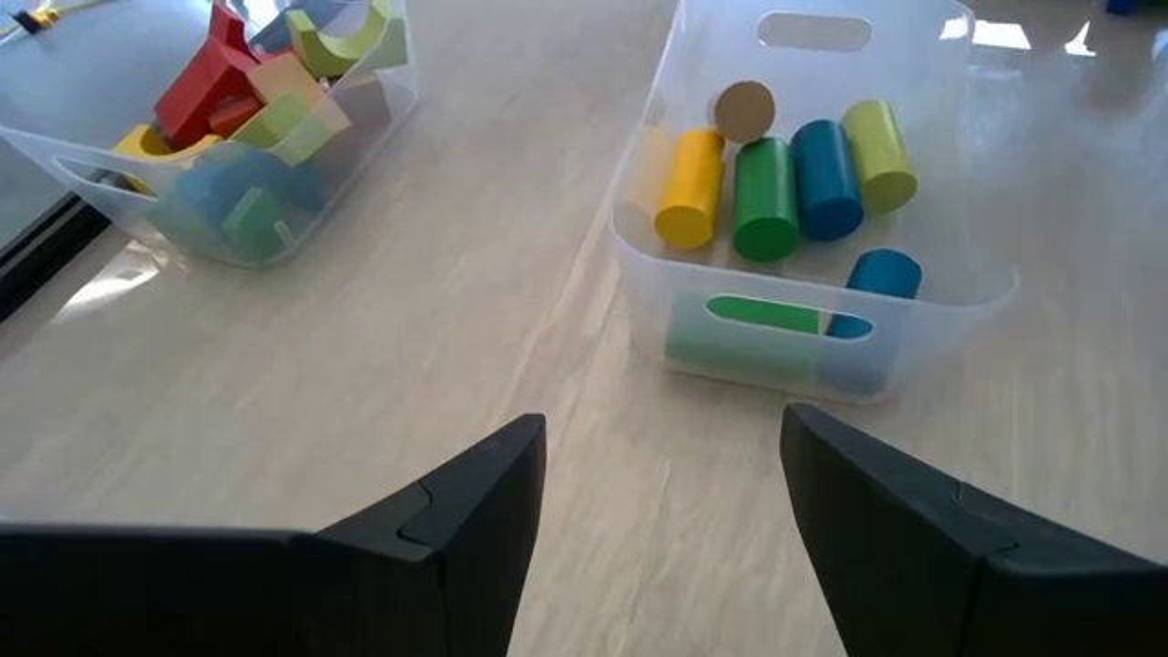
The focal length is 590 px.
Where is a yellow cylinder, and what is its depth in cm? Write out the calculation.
Position in the image: (687, 208)
Endpoints: (667, 184), (718, 193)
Size in the image = √((718 - 667)² + (193 - 184)²) = 52 px
Actual size ≈ 2.5 cm
Distance = focal length × actual size / size in the image = 590 × 2.5 / 52 = 28.4 cm
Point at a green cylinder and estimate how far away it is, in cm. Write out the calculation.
Position in the image: (763, 170)
Endpoints: (734, 199), (794, 199)
Size in the image = 794 - 734 = 60 px
Actual size ≈ 2.8 cm
Distance = focal length × actual size / size in the image = 590 × 2.8 / 60 = 27.5 cm
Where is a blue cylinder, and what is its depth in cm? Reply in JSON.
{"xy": [825, 166], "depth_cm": 28.9}
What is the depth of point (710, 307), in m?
0.228
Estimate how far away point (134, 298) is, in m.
0.314
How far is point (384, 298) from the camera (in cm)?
30.4
